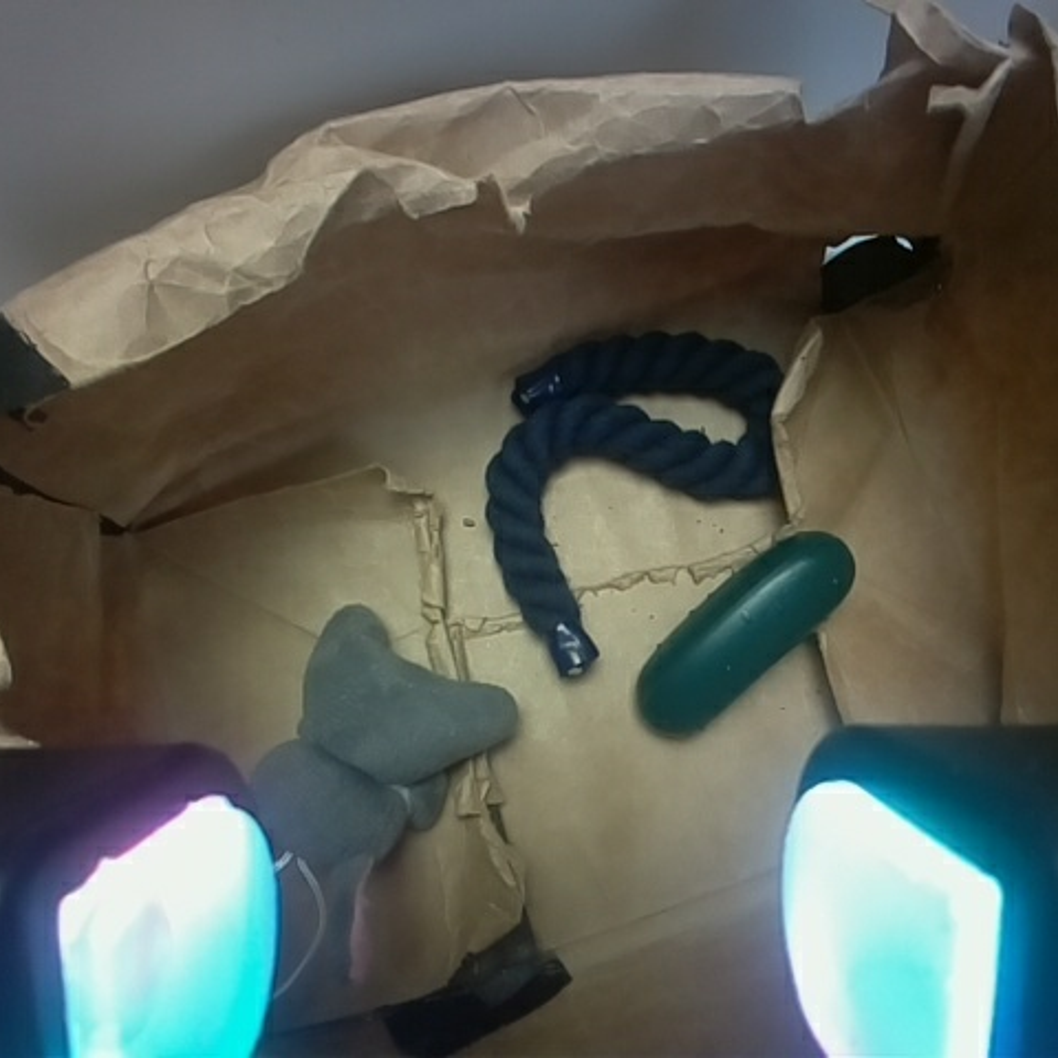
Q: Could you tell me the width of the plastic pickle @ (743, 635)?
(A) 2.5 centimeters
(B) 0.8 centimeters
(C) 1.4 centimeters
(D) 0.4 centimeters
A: A
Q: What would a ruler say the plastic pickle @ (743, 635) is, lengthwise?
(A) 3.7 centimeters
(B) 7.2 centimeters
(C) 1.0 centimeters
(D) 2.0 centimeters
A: B
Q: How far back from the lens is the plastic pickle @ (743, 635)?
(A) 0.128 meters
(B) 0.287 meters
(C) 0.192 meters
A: C
